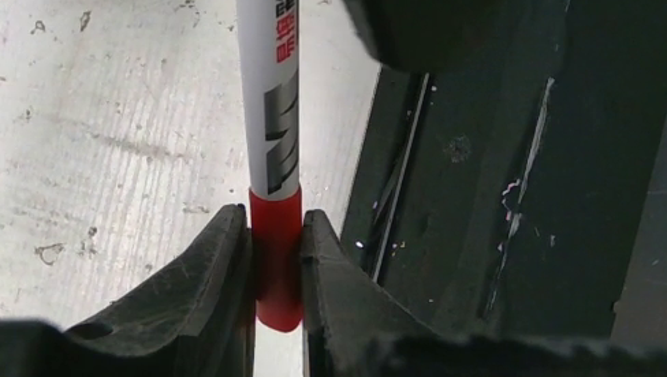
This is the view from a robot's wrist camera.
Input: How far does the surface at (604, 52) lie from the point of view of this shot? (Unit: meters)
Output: ~0.330 meters.
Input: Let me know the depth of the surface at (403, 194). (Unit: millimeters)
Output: ~325 millimeters.
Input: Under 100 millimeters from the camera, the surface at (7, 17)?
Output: Nope.
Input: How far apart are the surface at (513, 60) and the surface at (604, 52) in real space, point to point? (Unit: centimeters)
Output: ~5.2 centimeters.
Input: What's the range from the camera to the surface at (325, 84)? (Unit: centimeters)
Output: ~31.3 centimeters.
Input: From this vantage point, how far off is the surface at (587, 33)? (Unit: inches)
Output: ~12.9 inches.
